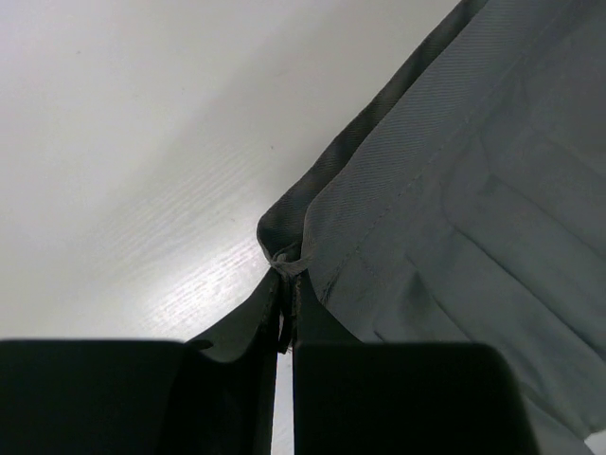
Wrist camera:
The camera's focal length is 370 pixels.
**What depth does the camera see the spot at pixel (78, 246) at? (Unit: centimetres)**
~29.5 cm

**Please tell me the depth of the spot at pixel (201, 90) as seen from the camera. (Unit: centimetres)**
~29.1 cm

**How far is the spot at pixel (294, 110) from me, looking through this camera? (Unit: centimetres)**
~29.2 cm

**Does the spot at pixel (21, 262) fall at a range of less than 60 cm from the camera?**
Yep

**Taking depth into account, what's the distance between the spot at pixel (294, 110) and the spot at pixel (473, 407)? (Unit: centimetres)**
~28.4 cm

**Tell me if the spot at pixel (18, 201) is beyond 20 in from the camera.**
Nope

